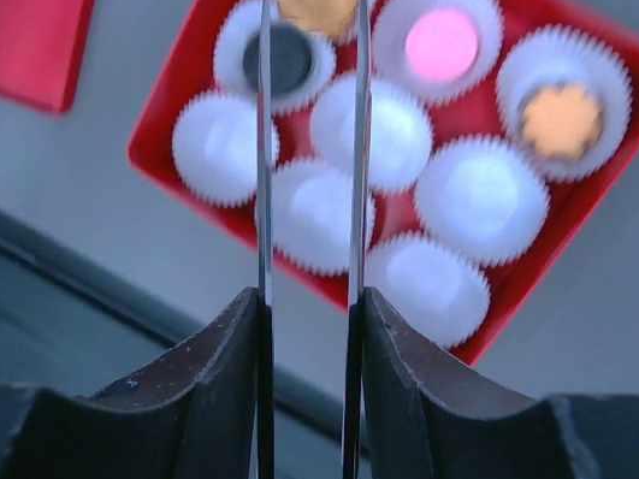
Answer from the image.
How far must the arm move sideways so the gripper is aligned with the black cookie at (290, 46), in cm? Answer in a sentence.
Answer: To line the gripper up with the black cookie at (290, 46), it needs to move 1.7 cm left.
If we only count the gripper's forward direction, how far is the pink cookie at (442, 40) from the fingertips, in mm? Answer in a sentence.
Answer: To be level with the pink cookie at (442, 40), the gripper must still advance 195 mm.
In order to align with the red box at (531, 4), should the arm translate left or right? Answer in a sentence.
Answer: To grasp the red box at (531, 4), the jaws have to slide right.
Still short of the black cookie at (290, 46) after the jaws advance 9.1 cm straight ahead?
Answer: yes
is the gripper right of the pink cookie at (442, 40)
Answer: no
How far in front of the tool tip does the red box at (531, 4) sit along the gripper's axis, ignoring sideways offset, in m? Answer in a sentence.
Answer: The gripper's remaining advance to be level with the red box at (531, 4) is 0.174 m.
